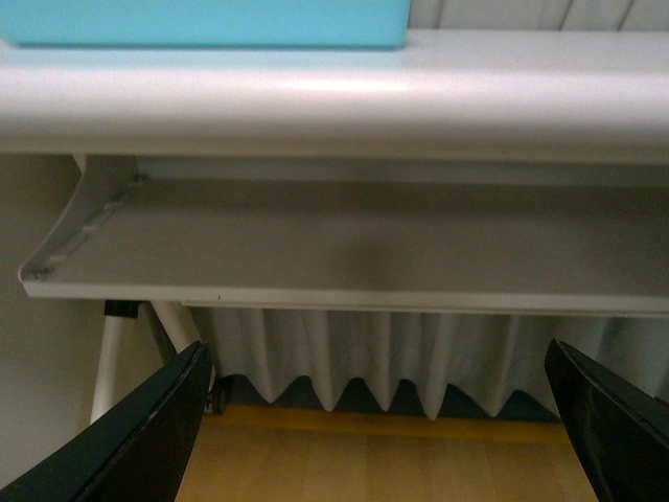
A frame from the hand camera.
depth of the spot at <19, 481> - 60mm.
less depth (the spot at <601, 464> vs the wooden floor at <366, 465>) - The spot at <601, 464>.
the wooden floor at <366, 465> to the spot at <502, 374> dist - 319mm.
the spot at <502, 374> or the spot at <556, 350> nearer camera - The spot at <556, 350>.
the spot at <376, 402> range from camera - 867mm.
